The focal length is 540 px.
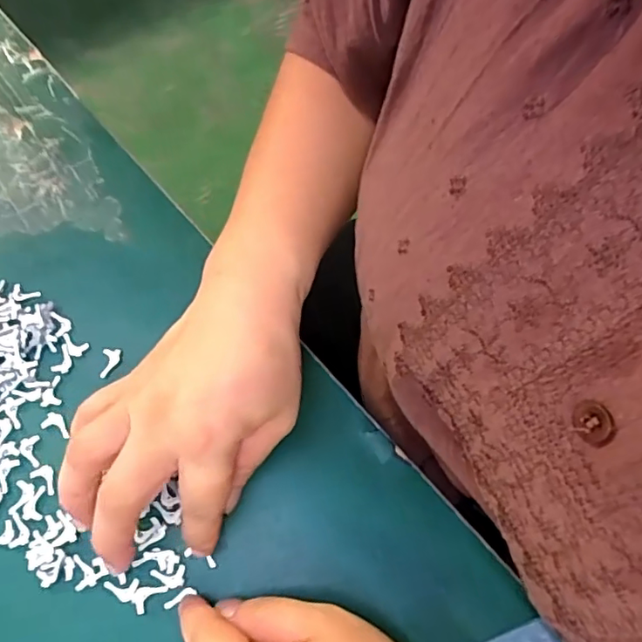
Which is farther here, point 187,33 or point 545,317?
point 187,33

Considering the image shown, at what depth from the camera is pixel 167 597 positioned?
26.3 centimetres

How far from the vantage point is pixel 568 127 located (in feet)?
0.55

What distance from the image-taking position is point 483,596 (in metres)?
0.27

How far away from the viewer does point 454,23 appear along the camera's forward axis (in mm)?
203

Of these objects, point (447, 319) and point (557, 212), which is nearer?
point (557, 212)

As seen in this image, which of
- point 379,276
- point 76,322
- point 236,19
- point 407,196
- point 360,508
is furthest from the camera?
point 236,19

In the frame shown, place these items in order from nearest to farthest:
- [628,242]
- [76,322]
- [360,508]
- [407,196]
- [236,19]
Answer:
[628,242] → [407,196] → [360,508] → [76,322] → [236,19]

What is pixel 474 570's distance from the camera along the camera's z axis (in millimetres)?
274

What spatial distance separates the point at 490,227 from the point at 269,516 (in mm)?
184

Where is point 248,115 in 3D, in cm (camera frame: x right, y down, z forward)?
(-17.6, -49.6, 130.2)

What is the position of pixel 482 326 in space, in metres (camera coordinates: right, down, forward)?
(0.058, 0.002, 0.193)

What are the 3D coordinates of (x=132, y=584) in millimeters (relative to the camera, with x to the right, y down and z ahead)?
(-92, 129, 263)

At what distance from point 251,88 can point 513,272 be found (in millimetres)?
1302

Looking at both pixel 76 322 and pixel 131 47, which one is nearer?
pixel 76 322

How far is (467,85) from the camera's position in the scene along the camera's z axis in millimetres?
189

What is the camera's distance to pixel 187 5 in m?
1.50

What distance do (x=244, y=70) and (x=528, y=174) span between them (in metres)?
1.34

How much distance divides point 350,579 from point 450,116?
0.22 meters

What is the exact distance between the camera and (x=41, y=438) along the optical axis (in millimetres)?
289

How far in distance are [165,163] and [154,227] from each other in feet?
2.91

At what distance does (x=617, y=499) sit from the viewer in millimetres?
165

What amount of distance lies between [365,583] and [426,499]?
52 millimetres
